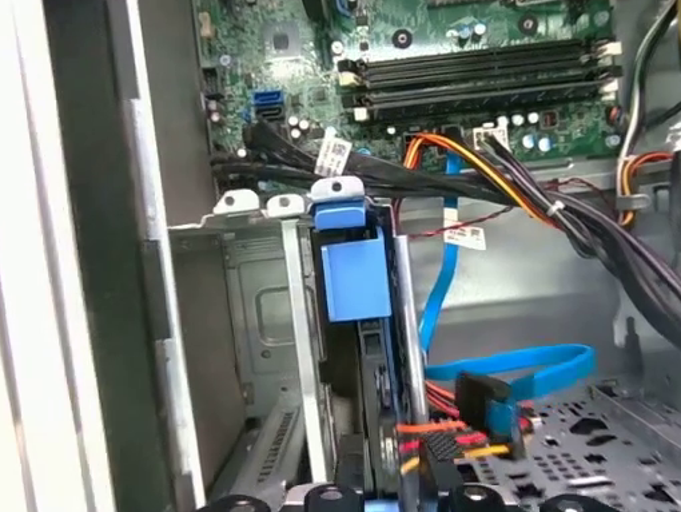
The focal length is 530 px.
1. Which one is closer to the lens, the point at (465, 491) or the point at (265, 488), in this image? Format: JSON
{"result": "point at (465, 491)"}
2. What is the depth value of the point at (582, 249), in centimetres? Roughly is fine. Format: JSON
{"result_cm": 26}
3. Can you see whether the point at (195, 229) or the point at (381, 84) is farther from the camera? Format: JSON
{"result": "point at (381, 84)"}
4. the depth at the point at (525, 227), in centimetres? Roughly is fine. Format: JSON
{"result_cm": 33}
